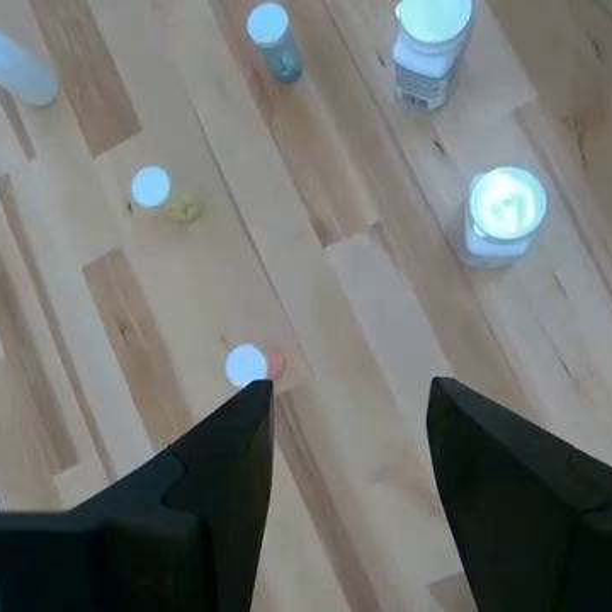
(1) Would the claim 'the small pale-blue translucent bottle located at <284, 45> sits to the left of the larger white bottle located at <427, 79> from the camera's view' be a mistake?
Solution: no
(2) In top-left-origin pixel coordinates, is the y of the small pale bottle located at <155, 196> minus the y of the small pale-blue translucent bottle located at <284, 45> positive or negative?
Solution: positive
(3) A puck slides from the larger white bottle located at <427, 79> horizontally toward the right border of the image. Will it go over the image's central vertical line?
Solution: no
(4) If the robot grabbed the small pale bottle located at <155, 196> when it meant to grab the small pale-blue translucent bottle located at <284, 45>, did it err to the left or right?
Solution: left
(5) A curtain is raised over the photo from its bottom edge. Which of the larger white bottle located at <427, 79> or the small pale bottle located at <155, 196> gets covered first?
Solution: the small pale bottle
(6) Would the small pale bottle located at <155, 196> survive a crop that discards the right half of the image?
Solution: yes
